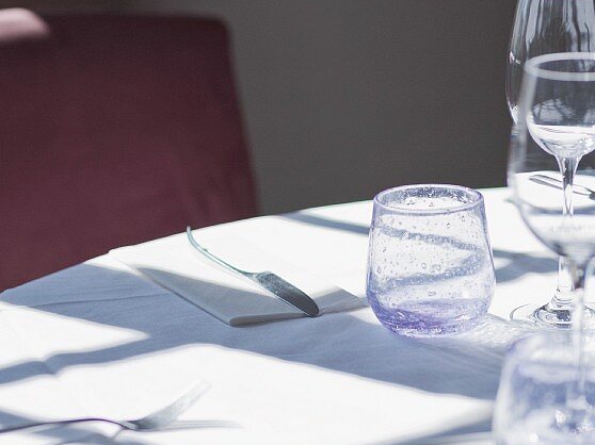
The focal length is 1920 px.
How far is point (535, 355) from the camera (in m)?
0.986
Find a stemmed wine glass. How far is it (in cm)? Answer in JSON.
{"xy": [561, 34], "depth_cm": 122.5}
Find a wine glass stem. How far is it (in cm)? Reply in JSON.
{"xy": [578, 334], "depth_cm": 98.5}
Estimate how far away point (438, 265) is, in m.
1.207
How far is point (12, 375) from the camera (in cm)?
118.2
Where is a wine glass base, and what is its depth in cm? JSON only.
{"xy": [564, 316], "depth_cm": 123.4}
